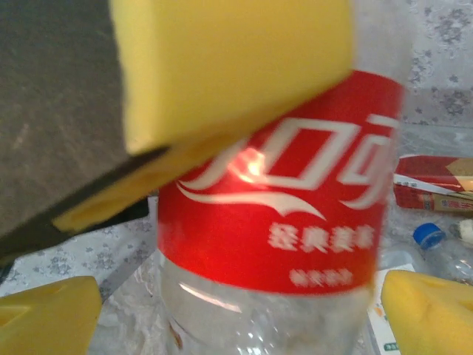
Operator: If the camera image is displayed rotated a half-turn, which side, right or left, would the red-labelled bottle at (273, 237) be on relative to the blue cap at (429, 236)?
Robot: Right
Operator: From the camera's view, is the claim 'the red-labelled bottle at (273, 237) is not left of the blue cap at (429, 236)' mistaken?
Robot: Yes
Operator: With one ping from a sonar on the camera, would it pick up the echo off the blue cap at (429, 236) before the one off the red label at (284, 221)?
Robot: No
